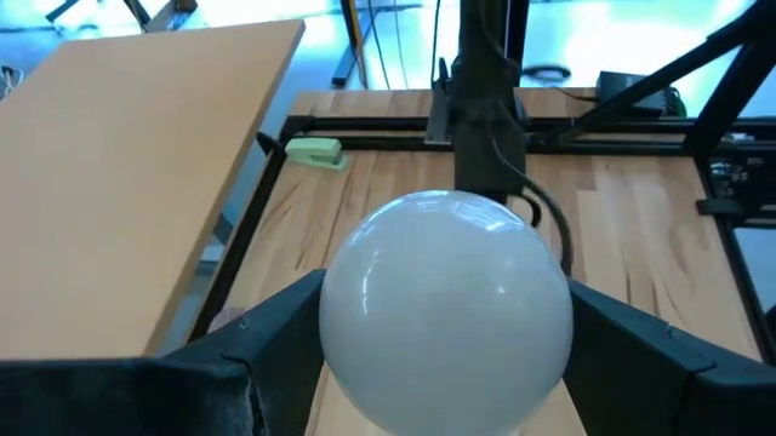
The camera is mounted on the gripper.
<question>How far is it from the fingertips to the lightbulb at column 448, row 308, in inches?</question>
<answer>I'd put it at 1.3 inches.</answer>
